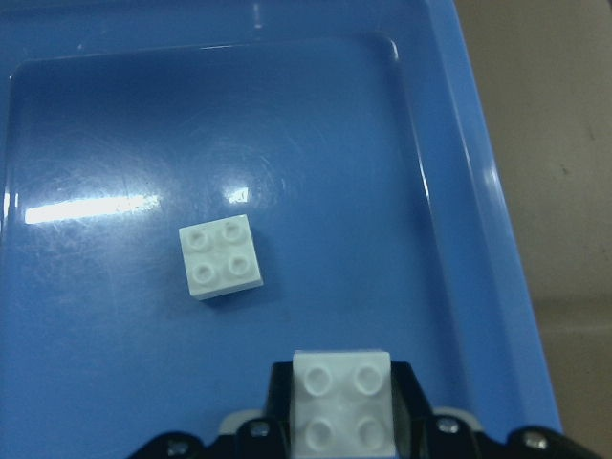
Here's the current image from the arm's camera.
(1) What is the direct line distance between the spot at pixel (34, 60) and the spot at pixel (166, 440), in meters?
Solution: approx. 0.236 meters
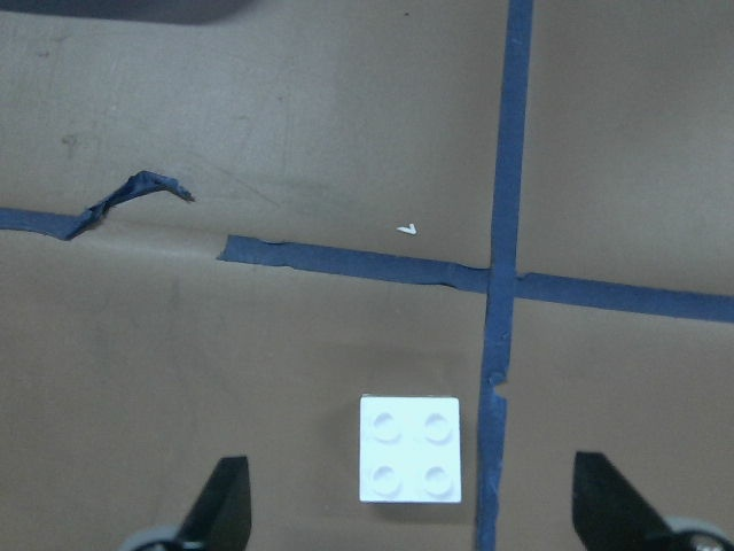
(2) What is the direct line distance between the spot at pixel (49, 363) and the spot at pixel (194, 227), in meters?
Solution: approx. 0.070 meters
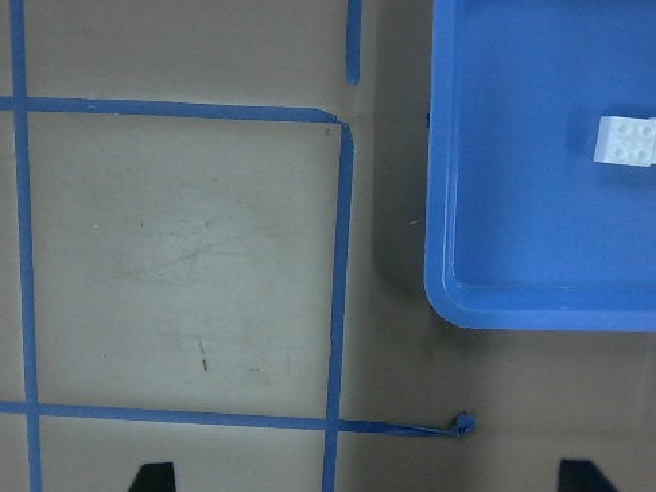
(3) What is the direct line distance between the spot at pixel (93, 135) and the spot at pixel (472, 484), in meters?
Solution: approx. 0.401 meters
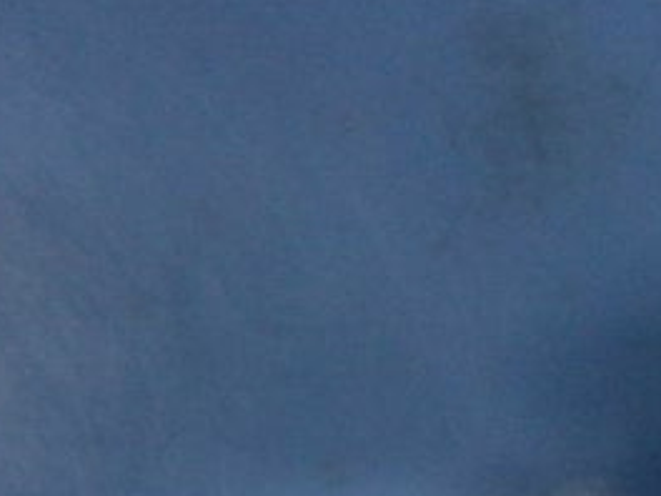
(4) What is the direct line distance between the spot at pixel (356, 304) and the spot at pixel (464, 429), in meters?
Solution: approx. 0.025 meters
